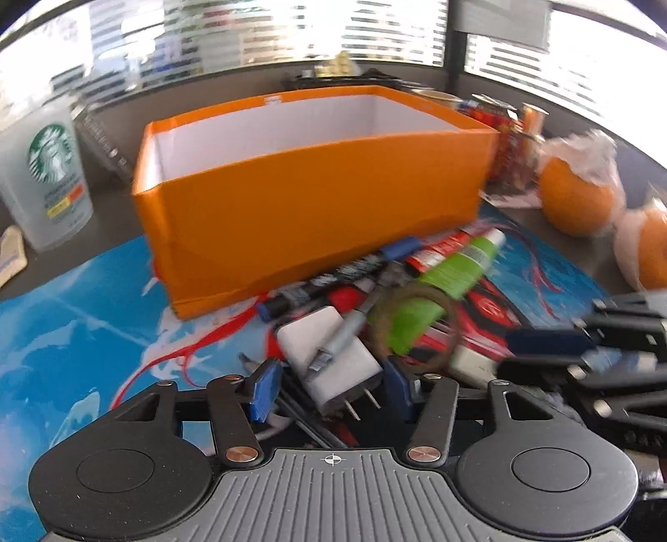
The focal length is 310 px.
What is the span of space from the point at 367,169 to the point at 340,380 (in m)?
0.130

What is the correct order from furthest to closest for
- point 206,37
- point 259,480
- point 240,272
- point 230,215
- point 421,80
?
point 421,80
point 206,37
point 240,272
point 230,215
point 259,480

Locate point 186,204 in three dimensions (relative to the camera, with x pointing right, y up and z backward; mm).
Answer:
(-80, 45, -151)

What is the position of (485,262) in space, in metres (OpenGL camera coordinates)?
(0.120, 0.020, -0.227)

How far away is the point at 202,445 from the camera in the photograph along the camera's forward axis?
0.143 meters

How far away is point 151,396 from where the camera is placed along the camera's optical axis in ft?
0.264

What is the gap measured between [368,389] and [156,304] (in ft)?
0.558

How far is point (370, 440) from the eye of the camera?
0.150m

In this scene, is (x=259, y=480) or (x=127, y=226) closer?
(x=259, y=480)

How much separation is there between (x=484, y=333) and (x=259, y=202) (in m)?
0.171

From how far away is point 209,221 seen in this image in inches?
6.44

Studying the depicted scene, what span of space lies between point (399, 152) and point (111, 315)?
9.86 inches

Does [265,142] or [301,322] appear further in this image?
[265,142]

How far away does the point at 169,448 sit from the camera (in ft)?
0.186

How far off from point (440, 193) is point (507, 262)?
91 mm

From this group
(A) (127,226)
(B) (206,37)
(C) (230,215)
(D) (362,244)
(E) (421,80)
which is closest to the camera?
(C) (230,215)

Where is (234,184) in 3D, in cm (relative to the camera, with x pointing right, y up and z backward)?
(-5.5, 5.6, -15.7)

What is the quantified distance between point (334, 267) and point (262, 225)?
0.071 m

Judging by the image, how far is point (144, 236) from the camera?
27.7cm

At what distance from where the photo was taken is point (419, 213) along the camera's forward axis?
9.43 inches

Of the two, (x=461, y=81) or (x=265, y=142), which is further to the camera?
(x=461, y=81)

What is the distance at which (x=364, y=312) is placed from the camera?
183 millimetres

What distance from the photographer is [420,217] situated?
242 mm
